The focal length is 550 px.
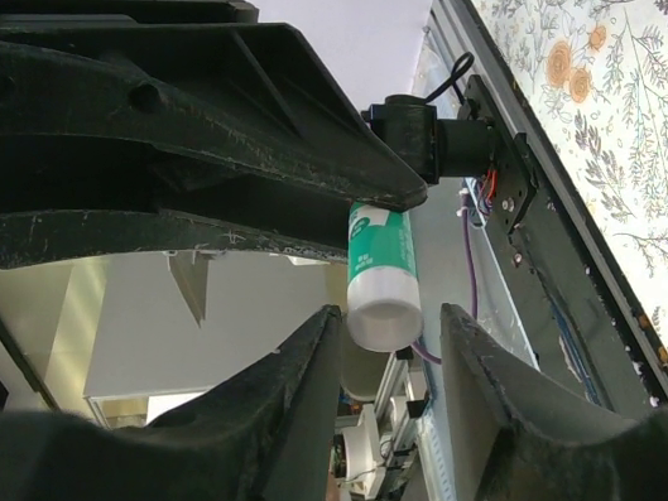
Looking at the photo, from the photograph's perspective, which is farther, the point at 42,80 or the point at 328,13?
the point at 328,13

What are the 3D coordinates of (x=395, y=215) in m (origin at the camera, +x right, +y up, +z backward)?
(0.019, 0.011, -0.162)

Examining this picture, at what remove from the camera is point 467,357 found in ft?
0.320

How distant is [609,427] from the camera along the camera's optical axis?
0.037m

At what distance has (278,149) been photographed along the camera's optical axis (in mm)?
155

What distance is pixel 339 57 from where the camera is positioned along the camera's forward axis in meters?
0.824

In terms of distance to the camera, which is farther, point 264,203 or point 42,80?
point 264,203

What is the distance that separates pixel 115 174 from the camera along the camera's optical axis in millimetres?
181

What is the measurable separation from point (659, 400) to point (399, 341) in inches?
11.92

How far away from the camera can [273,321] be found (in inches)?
103.61

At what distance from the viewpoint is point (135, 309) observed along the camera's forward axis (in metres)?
2.636

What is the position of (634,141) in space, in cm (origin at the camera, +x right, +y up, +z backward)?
(21.3, 7.7, -36.4)

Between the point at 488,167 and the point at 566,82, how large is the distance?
0.143 m

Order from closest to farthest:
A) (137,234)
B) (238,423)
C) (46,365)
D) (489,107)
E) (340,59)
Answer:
(238,423), (137,234), (489,107), (340,59), (46,365)

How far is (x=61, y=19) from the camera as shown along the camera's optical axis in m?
0.150

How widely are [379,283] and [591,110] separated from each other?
35.7 centimetres

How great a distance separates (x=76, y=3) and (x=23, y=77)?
0.036 m

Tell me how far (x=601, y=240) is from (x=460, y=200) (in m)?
0.288

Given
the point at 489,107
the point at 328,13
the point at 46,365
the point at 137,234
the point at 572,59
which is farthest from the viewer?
the point at 46,365

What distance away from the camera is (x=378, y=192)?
0.159m

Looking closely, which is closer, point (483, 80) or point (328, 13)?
point (483, 80)

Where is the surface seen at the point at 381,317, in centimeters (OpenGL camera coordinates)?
(1.2, -1.7, -13.6)

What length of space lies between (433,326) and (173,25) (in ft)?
2.294
